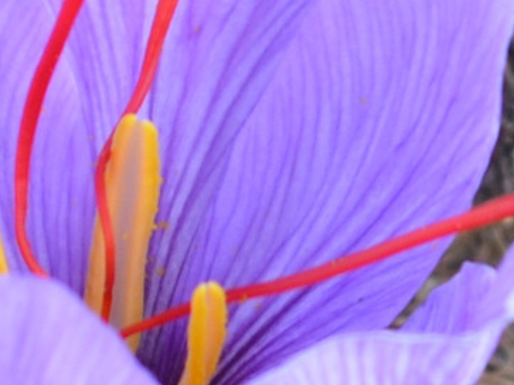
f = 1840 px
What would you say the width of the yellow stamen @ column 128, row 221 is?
0.4cm
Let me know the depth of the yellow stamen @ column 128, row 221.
14.1cm
